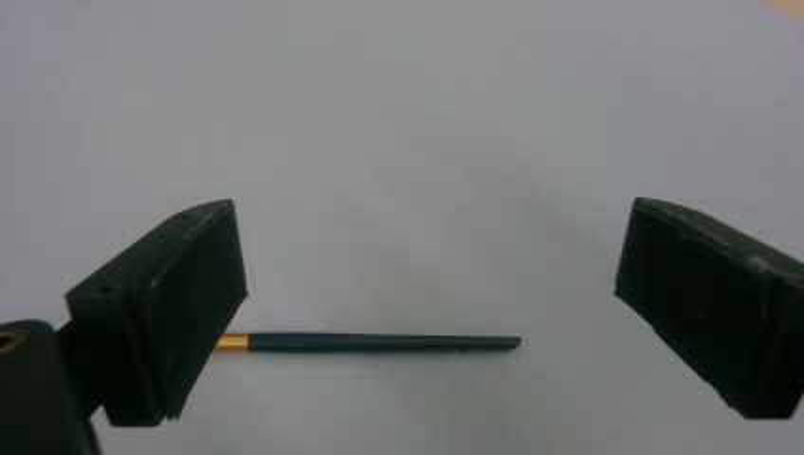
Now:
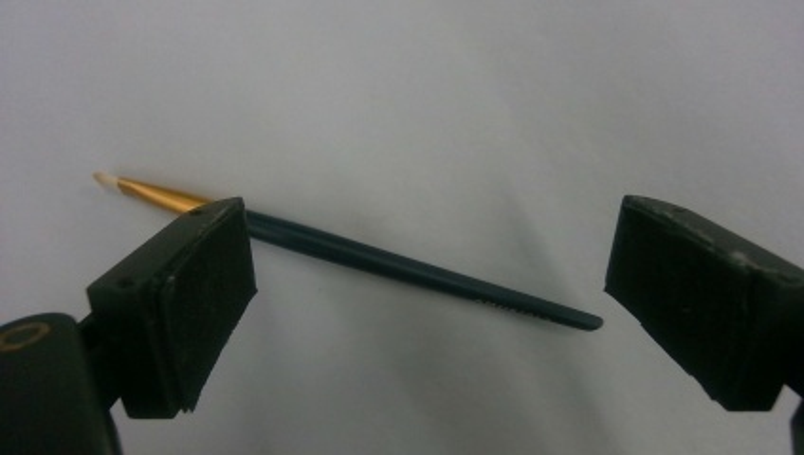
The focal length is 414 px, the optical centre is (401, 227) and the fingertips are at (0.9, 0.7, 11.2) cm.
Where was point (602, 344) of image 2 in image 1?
[529, 357]
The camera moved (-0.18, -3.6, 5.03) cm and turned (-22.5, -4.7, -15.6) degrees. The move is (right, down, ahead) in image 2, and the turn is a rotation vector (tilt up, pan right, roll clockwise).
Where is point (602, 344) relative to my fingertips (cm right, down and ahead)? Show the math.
Same point in image 1: (529, 357)
Lens distortion: small
With the camera's turn undone = (529, 357) rotated by (22.5, 4.7, 15.6) degrees = (541, 226)
Shift in y = 226 − 344 = -118 px
Pixels from centre = 226 − 227 = -1 px
Depth = (focal length × move down − pixels from centre × move ahead) / shift = (414 × (-3.6) − (-1) × 5.03) / (-118) = (-1490.4 − (-5.03)) / (-118) = -1485.37 / (-118) = 12.6 cm
Right of the camera = (x − centre x) × depth / focal length = (602 − 401) × 12.6 / 414 = 6.1 cm
Down from the camera = (y − centre y) × depth / focal length = (344 − 227) × 12.6 / 414 = 3.6 cm
From the fingertips = (right, down, depth) − fingertips = (6.1, 3.6, 12.6) − (0.9, 0.7, 11.2) = (5.2, 2.9, 1.4) cm
Between the fingers? no
